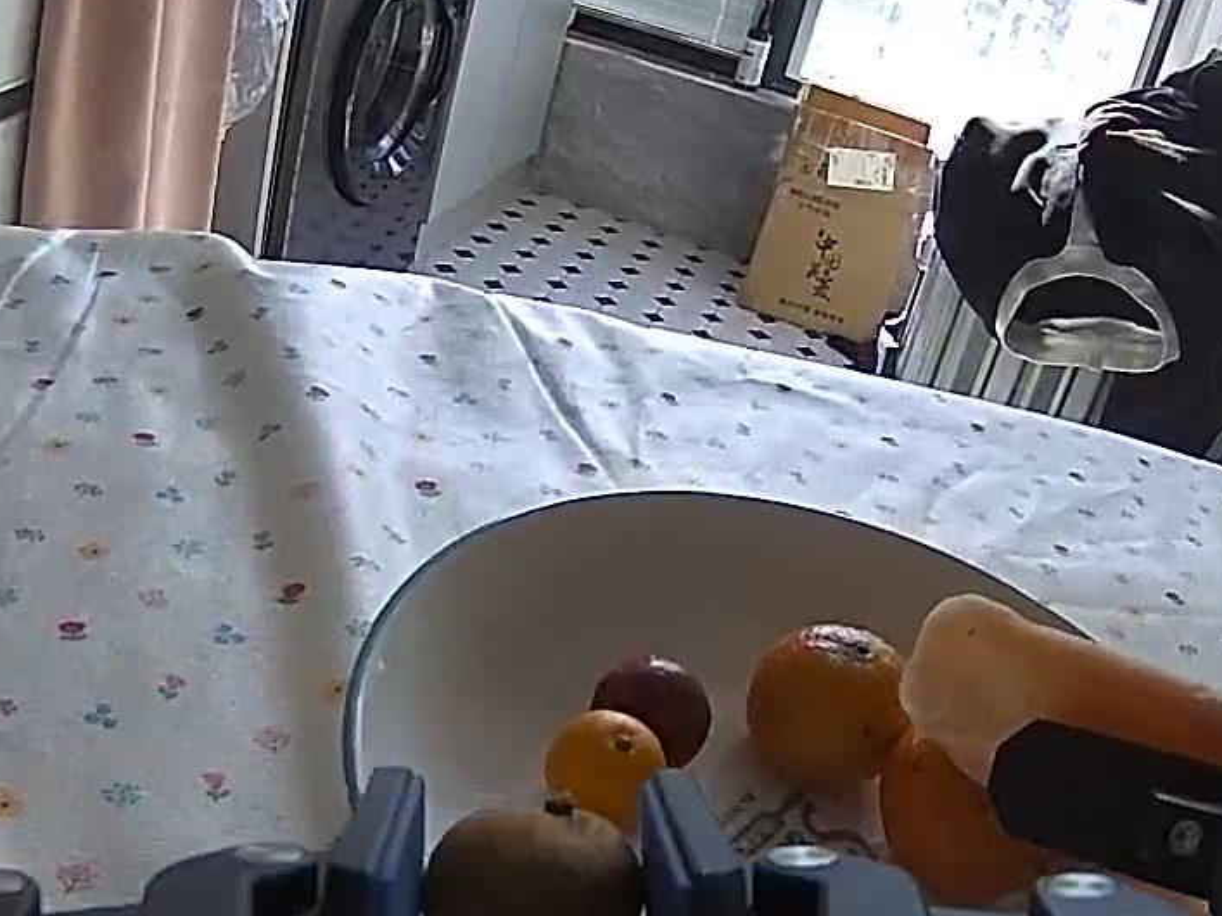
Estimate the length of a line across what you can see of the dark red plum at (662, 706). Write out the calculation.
True size ≈ 2.6 cm
Edge pixels: (612, 669), (705, 738)
Apparent size = √((705 − 612)² + (738 − 669)²) = 116 px
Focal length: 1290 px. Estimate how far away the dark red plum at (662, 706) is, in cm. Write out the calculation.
Depth = focal length × true size ÷ apparent size = 1290 × 2.6 ÷ 116 = 28.9 cm
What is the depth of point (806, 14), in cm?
264.6
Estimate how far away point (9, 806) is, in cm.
24.0
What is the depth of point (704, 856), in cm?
11.3
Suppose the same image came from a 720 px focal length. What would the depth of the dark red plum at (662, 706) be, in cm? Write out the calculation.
Depth = focal length × true size ÷ apparent size = 720 × 2.6 ÷ 116 = 16.1 cm
